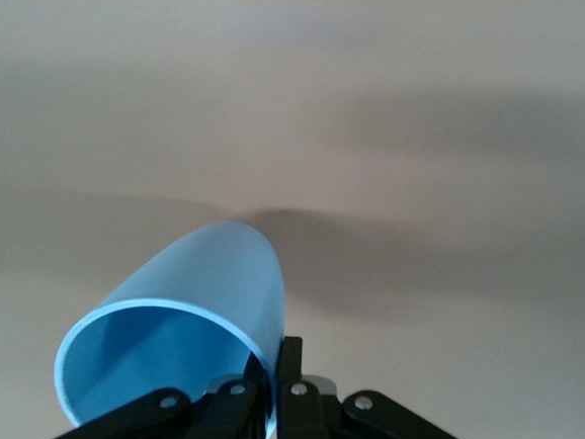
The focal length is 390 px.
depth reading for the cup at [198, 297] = 12.4 centimeters
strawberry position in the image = not in frame
